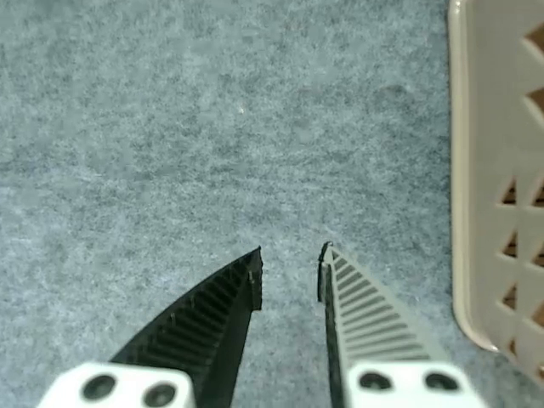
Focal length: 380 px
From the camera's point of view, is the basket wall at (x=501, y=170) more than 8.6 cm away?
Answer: yep
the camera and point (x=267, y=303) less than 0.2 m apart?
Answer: yep
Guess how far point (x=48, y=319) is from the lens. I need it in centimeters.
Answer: 15.7 cm
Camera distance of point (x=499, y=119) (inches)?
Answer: 4.8 in
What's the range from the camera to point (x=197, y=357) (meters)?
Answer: 0.081 m
